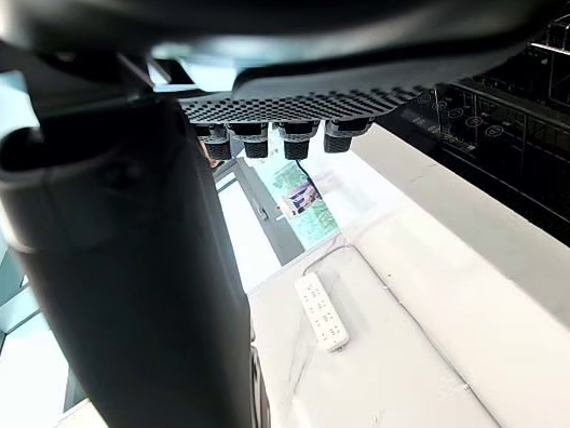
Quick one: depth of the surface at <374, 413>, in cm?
68.2 centimeters
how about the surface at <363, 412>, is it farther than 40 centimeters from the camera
Yep
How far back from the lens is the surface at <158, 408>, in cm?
5.9 centimeters
